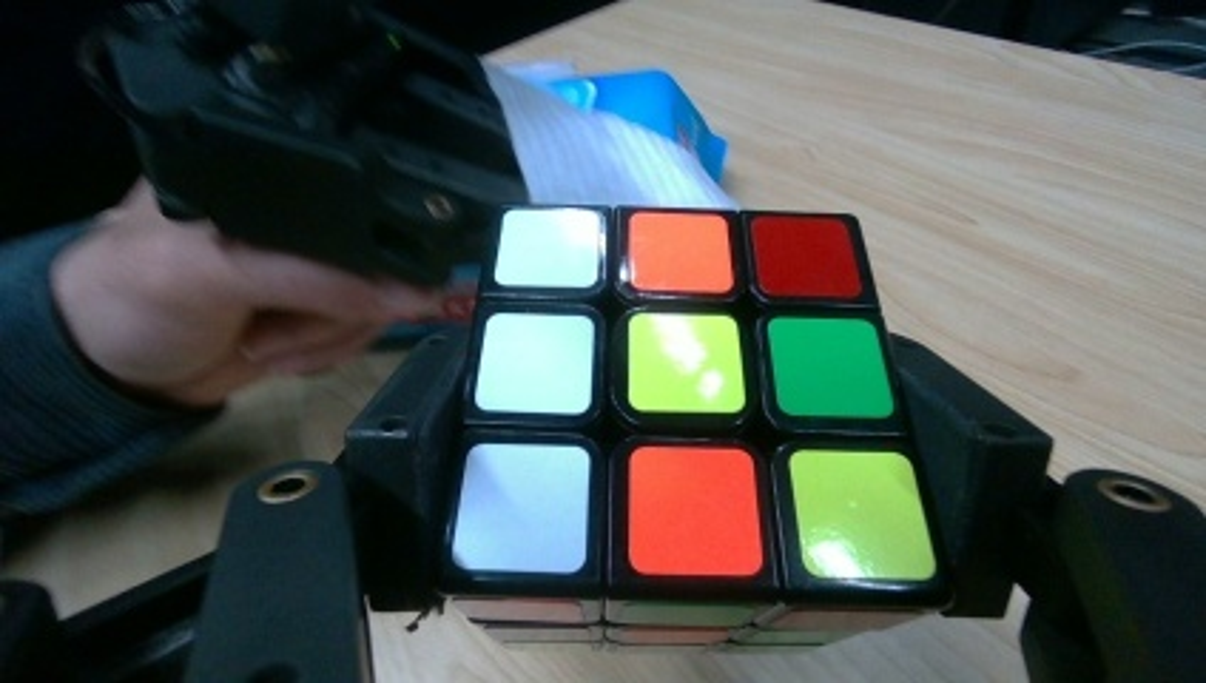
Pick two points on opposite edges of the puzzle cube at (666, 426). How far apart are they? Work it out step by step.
Physical span ≈ 5.5 cm
Endpoints: (462, 426), (908, 426)
Span in the image = 908 - 462 = 446 px
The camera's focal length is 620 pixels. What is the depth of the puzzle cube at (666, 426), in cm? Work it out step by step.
Distance from the camera = focal length * physical span / span in the image = 620 * 5.5 / 446 = 7.6 cm
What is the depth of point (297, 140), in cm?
12.0
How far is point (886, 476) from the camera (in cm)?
7.1
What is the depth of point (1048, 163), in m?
0.307
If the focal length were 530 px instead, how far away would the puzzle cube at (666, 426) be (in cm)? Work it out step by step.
Distance from the camera = focal length * physical span / span in the image = 530 * 5.5 / 446 = 6.5 cm
